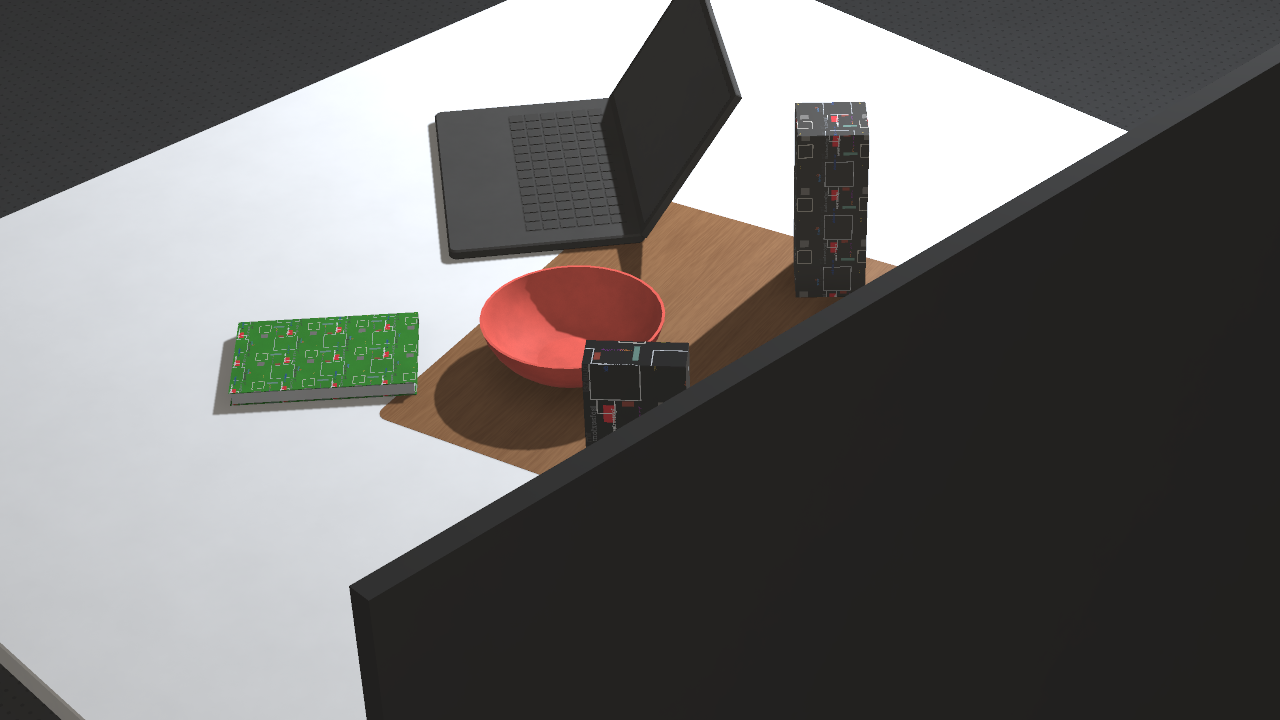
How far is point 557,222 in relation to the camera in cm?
259.7

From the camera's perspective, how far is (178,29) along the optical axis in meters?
4.645

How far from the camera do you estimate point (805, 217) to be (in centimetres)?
242.5

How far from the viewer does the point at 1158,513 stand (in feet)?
7.140

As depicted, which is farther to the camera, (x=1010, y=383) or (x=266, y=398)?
(x=266, y=398)

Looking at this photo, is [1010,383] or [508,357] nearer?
[1010,383]

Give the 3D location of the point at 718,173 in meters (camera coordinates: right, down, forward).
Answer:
(0.091, -0.215, 2.701)

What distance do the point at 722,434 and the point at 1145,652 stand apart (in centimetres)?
81.1

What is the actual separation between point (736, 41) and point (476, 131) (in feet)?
1.295

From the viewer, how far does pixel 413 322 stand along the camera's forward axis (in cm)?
243.8

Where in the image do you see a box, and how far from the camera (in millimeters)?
(830, 198), 2411 millimeters

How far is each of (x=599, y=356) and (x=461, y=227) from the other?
0.545m

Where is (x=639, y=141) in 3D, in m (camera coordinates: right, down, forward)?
(-0.001, -0.250, 2.685)

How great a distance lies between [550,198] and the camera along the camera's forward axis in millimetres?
2640

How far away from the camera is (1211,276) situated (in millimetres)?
2057

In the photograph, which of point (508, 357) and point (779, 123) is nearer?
point (508, 357)

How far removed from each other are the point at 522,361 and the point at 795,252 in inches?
13.55

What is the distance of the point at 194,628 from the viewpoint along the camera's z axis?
207.7 cm

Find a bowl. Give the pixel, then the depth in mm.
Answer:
(564, 316), 2442 mm
